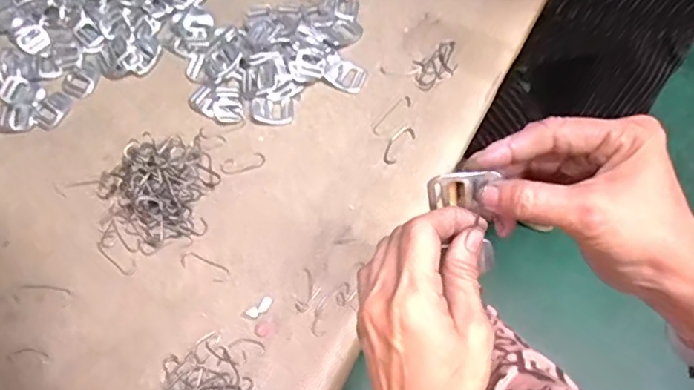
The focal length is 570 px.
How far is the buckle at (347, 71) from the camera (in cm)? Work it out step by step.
Opposite edges: (324, 66), (363, 85)
True span ≈ 4.1 cm
Apparent span = √((363 - 324)² + (85 - 66)²) = 43 px
Distance = focal length · true span / apparent span = 570 · 4.1 / 43 = 54.3 cm
